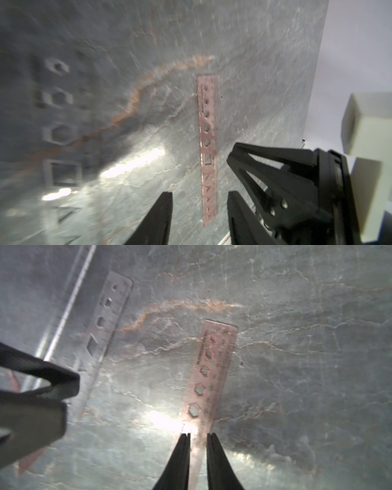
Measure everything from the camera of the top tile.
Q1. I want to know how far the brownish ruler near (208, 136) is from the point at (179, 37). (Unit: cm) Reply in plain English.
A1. Somewhere around 10.7 cm.

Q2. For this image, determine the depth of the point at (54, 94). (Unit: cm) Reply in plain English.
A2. Close to 8.1 cm.

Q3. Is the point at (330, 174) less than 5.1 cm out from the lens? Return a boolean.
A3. false

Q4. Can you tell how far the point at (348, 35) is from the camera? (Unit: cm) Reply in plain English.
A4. Its depth is about 39.8 cm.

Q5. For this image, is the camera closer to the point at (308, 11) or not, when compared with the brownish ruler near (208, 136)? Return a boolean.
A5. false

